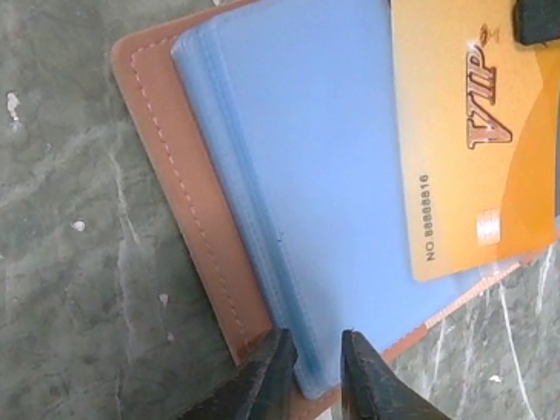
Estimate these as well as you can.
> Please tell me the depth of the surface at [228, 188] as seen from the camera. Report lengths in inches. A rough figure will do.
Approximately 5 inches
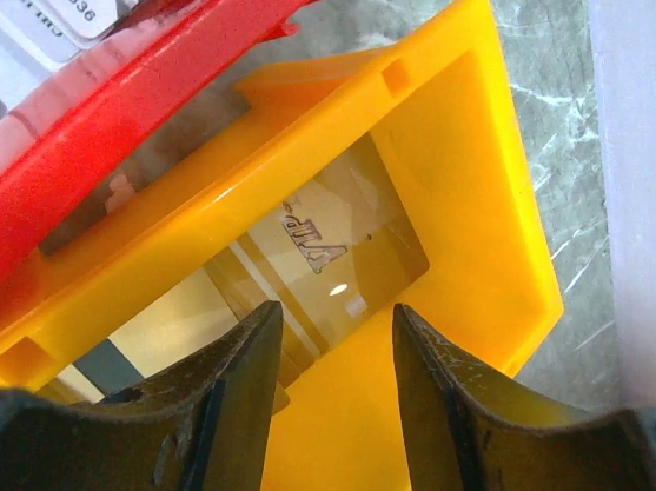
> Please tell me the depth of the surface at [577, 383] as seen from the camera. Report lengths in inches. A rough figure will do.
Approximately 15 inches
